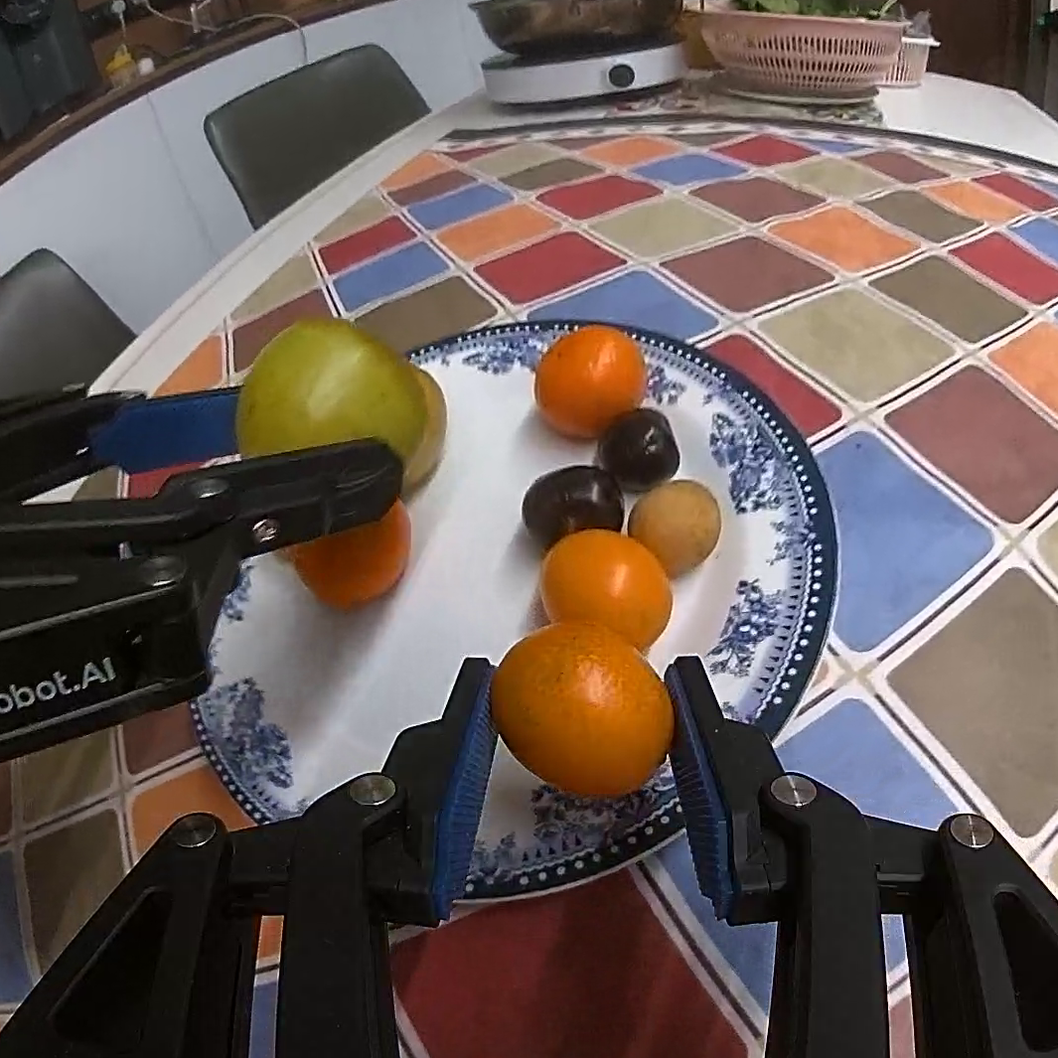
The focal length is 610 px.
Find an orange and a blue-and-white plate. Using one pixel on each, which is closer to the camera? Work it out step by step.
Orange: pixel (579, 706), depth ≈ 9.9 cm
Blue-and-white plate: pixel (314, 688), depth ≈ 16.6 cm
Depths: 9.9 < 16.6
Closer to the camera: orange
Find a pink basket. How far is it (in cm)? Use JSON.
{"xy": [772, 52], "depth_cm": 43.9}
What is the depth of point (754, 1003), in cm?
10.0
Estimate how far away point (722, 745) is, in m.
0.09
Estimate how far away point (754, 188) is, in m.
0.35
